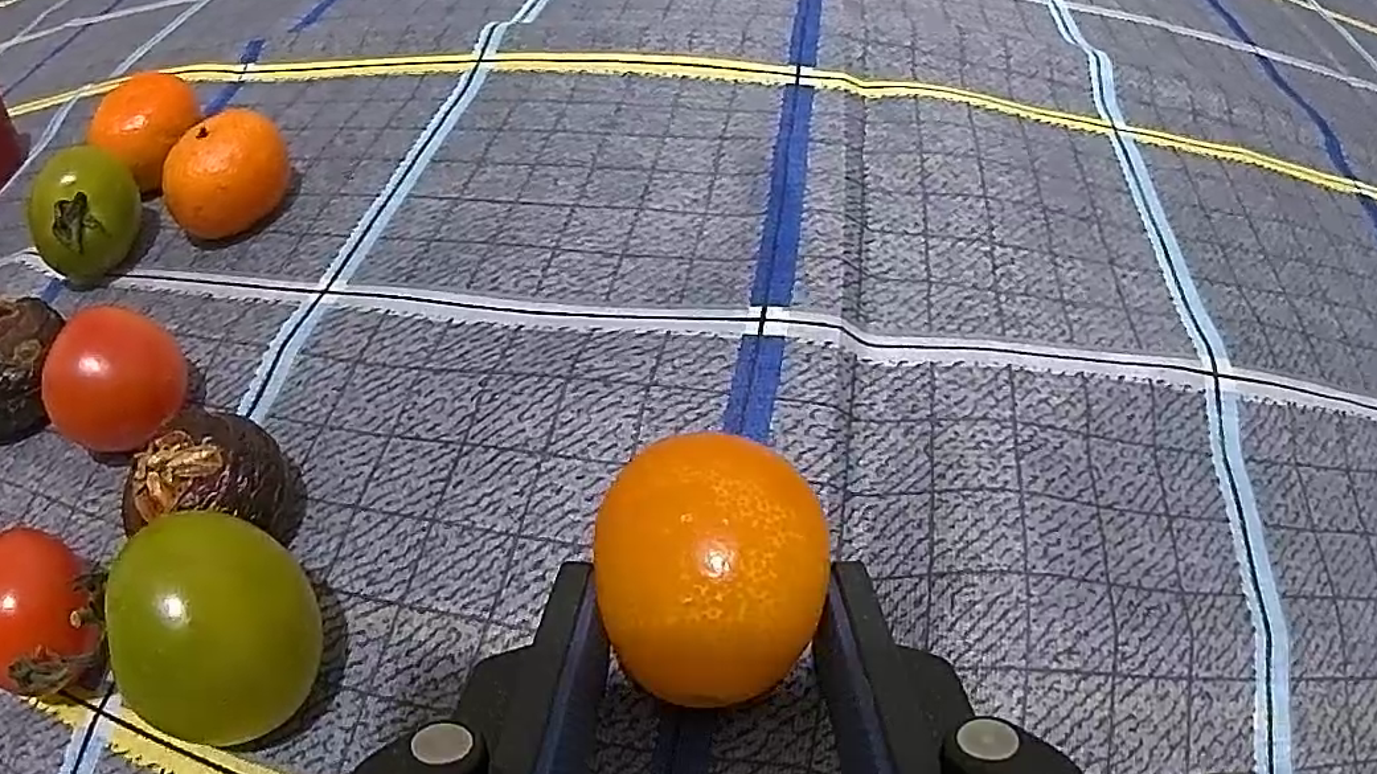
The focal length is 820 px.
For a two-finger grasp, how wide is the small orange at <710, 531>?
3 centimetres
Which of the round orange fruit at <144, 113> and the green fruit at <210, 614> is the camera farther from?
The round orange fruit
Estimate the distance from the camera to the small orange at <710, 531>.
10 centimetres
